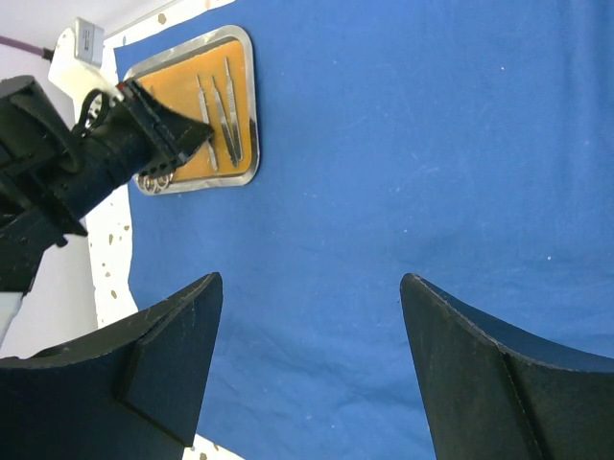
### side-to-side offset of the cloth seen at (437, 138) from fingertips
11.0 cm right or so.

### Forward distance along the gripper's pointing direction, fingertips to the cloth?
19.7 cm.

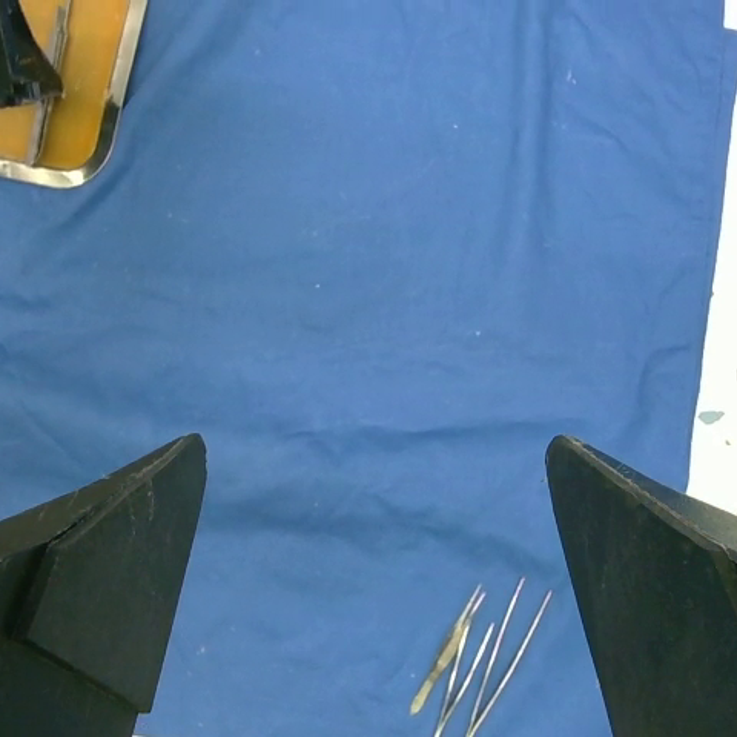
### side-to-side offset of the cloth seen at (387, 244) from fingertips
0.6 cm right or so.

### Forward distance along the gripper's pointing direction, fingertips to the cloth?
27.2 cm.

